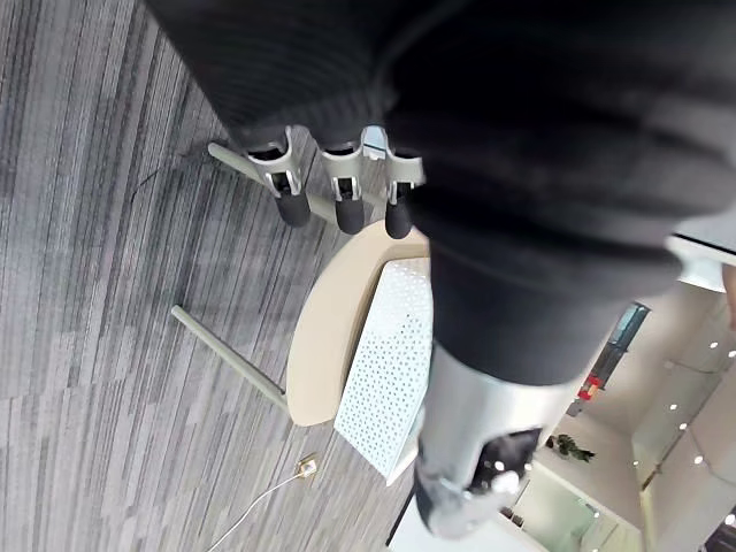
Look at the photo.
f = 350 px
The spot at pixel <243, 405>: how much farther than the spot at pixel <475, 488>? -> 40.2 inches.
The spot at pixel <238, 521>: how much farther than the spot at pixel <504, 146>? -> 51.6 inches.
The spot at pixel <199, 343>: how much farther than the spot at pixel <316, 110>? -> 32.1 inches.
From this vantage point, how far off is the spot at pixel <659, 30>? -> 1.4 inches.
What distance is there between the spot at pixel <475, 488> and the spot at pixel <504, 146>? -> 2.4 inches.
